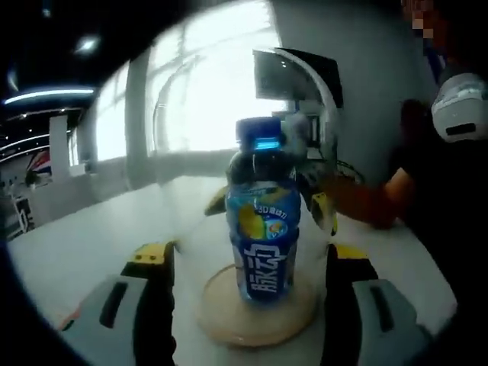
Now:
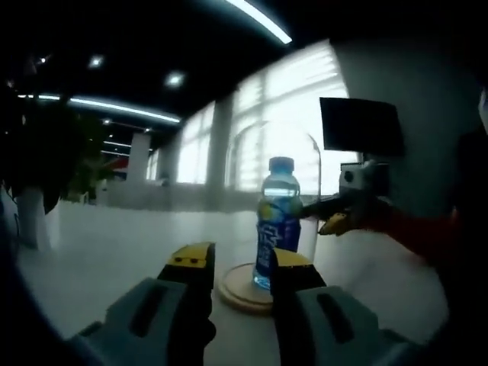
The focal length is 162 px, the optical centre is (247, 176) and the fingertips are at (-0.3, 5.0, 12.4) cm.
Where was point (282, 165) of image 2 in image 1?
[264, 132]
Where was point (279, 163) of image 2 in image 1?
[257, 131]
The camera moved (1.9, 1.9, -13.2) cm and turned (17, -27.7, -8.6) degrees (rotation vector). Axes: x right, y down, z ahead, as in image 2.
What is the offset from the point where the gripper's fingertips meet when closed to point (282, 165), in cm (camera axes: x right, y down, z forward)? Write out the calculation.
Same point in image 1: (264, 132)
Lens distortion: small
With the camera's turn undone = (264, 132) rotated by (-17, 27.7, 8.6) degrees = (357, 188)
Parallax in x = 357 − 282 = 75 px
Pixels from centre = 357 − 247 = 110 px
Depth = (focal length × move right − pixels from centre × move ahead) ÷ parallax = (162 × 1.9 − 110 × (-13.2)) ÷ 75 = (307.8 − (-1452)) ÷ 75 = 1759.8 ÷ 75 = 23.5 cm
Right of the camera = (x − centre x) × depth ÷ focal length = (282 − 247) × 23.5 ÷ 162 = 5.1 cm
Down from the camera = (y − centre y) × depth ÷ focal length = (165 − 176) × 23.5 ÷ 162 = -1.6 cm
Offset = (right, down, depth) − fingertips = (5.1, -1.6, 23.5) − (-0.3, 5.0, 12.4) = (5.4, -6.6, 11.1) cm
If I closed now, would that point be between the fingertips? no
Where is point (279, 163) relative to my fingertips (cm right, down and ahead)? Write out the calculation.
Same point in image 1: (257, 131)
Lens distortion: small
With the camera's turn undone = (257, 131) rotated by (-17, 27.7, 8.6) degrees = (348, 186)
Parallax in x = 348 − 279 = 69 px
Pixels from centre = 348 − 247 = 101 px
Depth = (focal length × move right − pixels from centre × move ahead) ÷ parallax = (162 × 1.9 − 101 × (-13.2)) ÷ 69 = (307.8 − (-1333.2)) ÷ 69 = 1641 ÷ 69 = 23.8 cm
Right of the camera = (x − centre x) × depth ÷ focal length = (279 − 247) × 23.8 ÷ 162 = 4.7 cm
Down from the camera = (y − centre y) × depth ÷ focal length = (163 − 176) × 23.8 ÷ 162 = -1.9 cm
Offset = (right, down, depth) − fingertips = (4.7, -1.9, 23.8) − (-0.3, 5.0, 12.4) = (5.0, -6.9, 11.4) cm
If I closed now, would that point be between the fingertips? no
